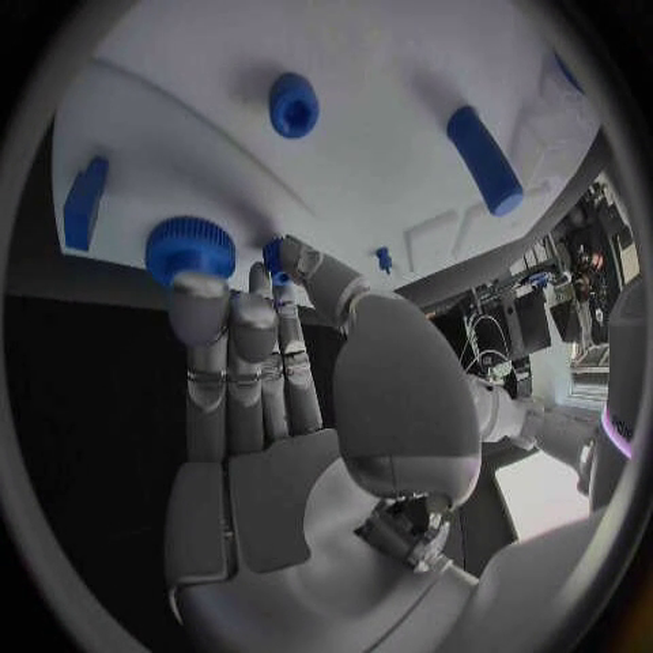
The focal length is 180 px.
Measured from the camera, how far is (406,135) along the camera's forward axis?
63 mm

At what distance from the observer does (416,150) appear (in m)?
0.071

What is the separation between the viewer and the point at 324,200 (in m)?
0.098

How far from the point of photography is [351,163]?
7.7cm

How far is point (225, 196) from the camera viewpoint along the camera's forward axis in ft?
0.257

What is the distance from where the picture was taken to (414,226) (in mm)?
142

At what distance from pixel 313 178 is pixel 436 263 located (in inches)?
8.84

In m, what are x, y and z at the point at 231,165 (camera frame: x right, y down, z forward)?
(-0.040, -0.058, 0.065)

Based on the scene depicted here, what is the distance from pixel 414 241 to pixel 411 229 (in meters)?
0.016

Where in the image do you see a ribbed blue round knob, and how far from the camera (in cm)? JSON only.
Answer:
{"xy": [189, 248], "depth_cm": 8.4}

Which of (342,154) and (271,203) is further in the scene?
(271,203)

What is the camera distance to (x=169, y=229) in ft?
0.242

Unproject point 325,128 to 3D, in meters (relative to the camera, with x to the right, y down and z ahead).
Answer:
(0.002, -0.065, 0.059)

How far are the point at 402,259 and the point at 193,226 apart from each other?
8.14 inches

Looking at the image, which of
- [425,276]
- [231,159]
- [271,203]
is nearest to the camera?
[231,159]

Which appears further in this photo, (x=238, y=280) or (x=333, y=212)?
(x=238, y=280)

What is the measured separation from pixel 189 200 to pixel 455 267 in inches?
14.79

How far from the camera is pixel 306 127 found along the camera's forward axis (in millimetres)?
39
